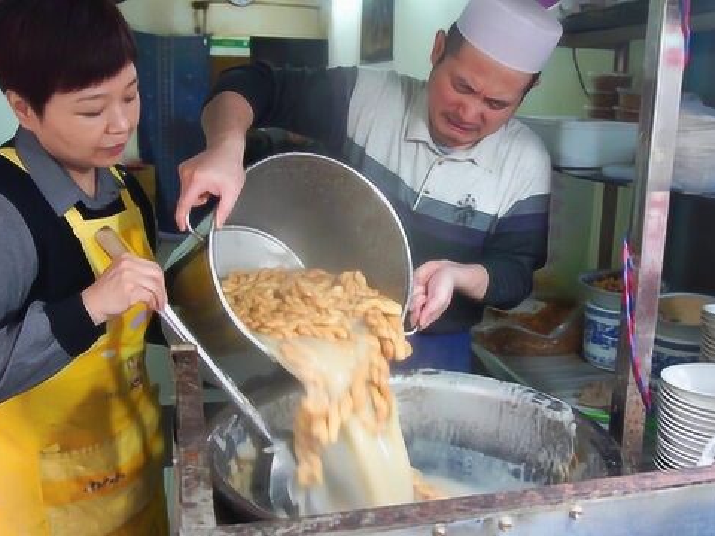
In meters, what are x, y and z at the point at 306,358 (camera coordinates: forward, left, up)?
(1.05, 0.07, -0.13)

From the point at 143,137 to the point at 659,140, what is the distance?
3202mm

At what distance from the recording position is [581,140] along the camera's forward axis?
183cm

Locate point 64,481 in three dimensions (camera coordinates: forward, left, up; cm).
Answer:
(116, 47, -34)

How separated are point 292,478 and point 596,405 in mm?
925

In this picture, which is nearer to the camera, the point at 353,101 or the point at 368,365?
the point at 368,365

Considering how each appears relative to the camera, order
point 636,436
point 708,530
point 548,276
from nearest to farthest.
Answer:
point 708,530, point 636,436, point 548,276

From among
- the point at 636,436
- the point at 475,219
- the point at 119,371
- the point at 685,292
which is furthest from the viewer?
the point at 685,292

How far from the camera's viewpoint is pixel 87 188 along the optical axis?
1.17 metres

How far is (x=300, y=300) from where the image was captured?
113 cm

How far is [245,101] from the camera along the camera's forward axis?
4.73 feet

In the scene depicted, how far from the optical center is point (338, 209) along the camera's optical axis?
1.24 metres

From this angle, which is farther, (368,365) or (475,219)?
(475,219)

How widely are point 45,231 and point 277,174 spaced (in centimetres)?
35

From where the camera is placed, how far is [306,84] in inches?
64.3

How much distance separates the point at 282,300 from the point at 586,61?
1.92 m

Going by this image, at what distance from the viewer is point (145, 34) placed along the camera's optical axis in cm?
377

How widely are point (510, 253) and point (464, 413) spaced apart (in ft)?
1.59

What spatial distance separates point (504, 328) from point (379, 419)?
1.29m

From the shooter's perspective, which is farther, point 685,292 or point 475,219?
point 685,292

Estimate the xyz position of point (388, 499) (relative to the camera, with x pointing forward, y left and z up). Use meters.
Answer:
(1.04, -0.04, -0.34)

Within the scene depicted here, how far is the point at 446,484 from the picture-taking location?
1.26 metres

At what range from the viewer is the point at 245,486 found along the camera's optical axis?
1040mm
